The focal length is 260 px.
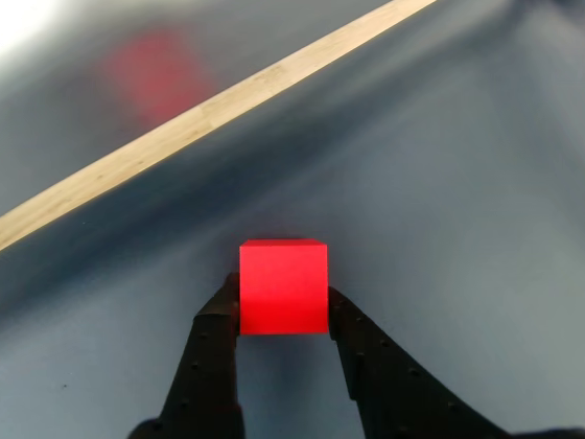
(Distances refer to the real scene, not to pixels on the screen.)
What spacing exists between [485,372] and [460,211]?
0.08 metres

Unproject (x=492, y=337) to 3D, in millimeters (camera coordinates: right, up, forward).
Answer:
(103, -61, 142)

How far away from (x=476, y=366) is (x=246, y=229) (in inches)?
5.45

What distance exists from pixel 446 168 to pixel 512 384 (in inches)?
4.58

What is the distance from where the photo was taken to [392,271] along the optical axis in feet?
0.46

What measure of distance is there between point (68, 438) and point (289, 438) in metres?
0.11

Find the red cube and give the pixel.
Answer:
(283, 285)

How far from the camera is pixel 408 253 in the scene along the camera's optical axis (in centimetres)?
14.3

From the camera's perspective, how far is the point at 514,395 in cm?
14.2

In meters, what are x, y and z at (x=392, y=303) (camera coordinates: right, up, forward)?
(0.051, -0.044, 0.140)

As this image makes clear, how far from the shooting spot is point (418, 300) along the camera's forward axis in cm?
14.1

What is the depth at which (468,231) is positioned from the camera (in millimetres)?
146

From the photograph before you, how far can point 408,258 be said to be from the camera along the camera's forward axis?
14.2cm

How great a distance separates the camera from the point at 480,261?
14.5 centimetres

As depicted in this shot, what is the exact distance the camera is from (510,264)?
0.14 m
